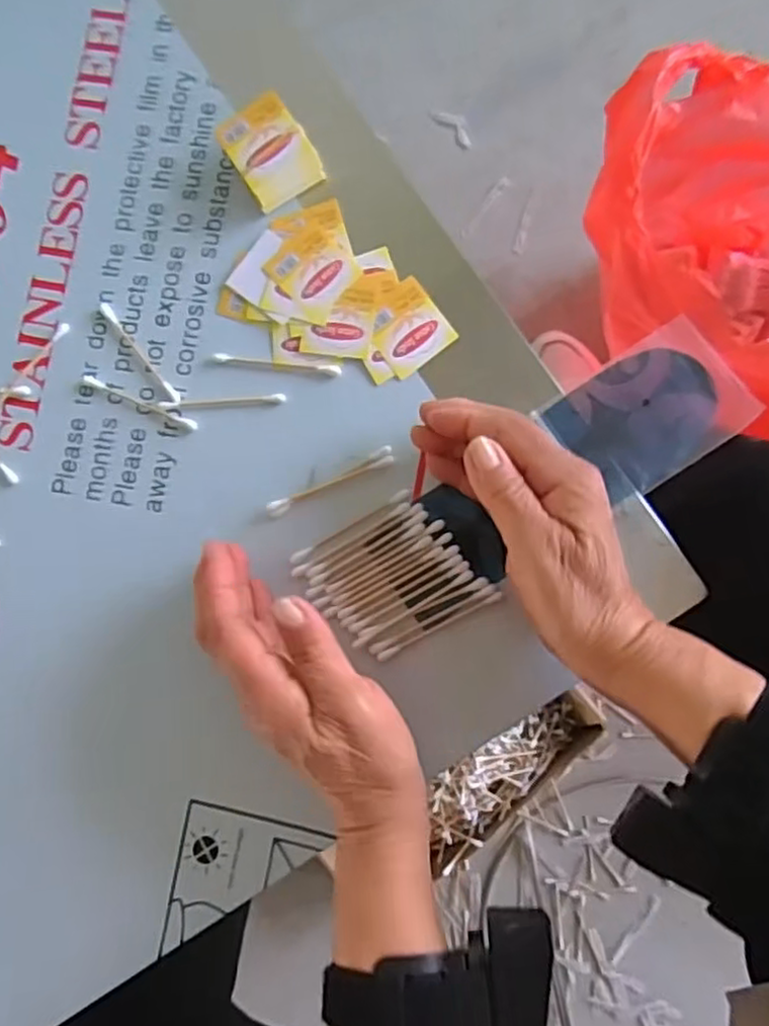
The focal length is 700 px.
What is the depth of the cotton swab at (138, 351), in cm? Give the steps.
Edge pixels: (99, 305), (177, 403)
Physical span ≈ 7.1 cm
Span in pixels = √((177 − 99)² + (403 − 305)²) = 125 px
Depth = focal length × physical span ÷ span in pixels = 700 × 7.1 ÷ 125 = 39.8 cm
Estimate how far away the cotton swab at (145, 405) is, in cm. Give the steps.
Edge pixels: (80, 379), (197, 429)
Physical span ≈ 7.2 cm
Span in pixels = √((197 − 80)² + (429 − 379)²) = 127 px
Depth = focal length × physical span ÷ span in pixels = 700 × 7.2 ÷ 127 = 39.7 cm
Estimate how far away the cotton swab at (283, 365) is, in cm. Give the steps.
Edge pixels: (210, 357), (341, 372)
Physical span ≈ 7.3 cm
Span in pixels = √((341 − 210)² + (372 − 357)²) = 132 px
Depth = focal length × physical span ÷ span in pixels = 700 × 7.3 ÷ 132 = 38.7 cm
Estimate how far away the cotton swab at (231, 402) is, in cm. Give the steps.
Edge pixels: (162, 406), (287, 399)
Physical span ≈ 7.0 cm
Span in pixels = √((287 − 162)² + (406 − 399)²) = 125 px
Depth = focal length × physical span ÷ span in pixels = 700 × 7.0 ÷ 125 = 39.2 cm
